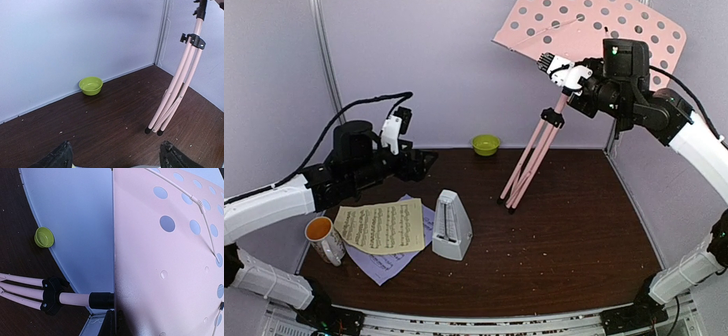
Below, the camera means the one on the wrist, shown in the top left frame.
(1) what depth is the table at pixel (115, 161) at
Answer in meters.
Solution: I'd estimate 0.327 metres.
(2) Is the spot at pixel (61, 132) out past 0.5 metres from the camera? True or false?
Solution: false
(3) Camera-to-spot at pixel (164, 11) range in meters?
Solution: I'd say 0.648 metres.
